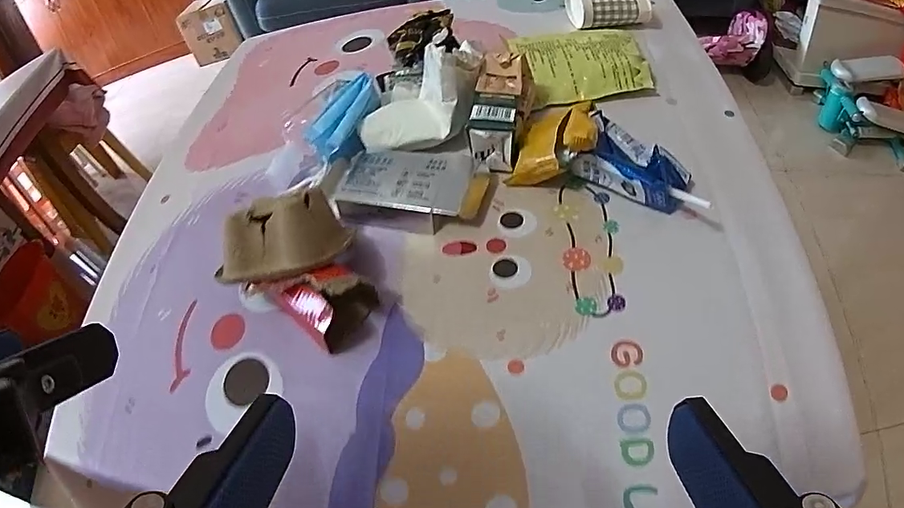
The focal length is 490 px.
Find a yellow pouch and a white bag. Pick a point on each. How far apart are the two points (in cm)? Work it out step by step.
Yellow pouch: at (551, 135), depth ≈ 40.4 cm
White bag: at (415, 123), depth ≈ 45.2 cm
Gap in the image plane ≈ 12.4 cm
Depth gap = 45.2 - 40.4 = 4.8 cm
Straight-line distance = sqrt(gap in the image plane^2 + depth gap^2) = sqrt(12.4^2 + 4.8^2) = 13.3 cm
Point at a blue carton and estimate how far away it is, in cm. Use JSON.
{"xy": [640, 171], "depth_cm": 39.5}
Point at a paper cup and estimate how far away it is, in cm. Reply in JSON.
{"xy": [608, 6], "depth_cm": 55.8}
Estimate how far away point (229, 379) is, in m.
0.337
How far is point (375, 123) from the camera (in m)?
0.447
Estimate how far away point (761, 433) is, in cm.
28.4
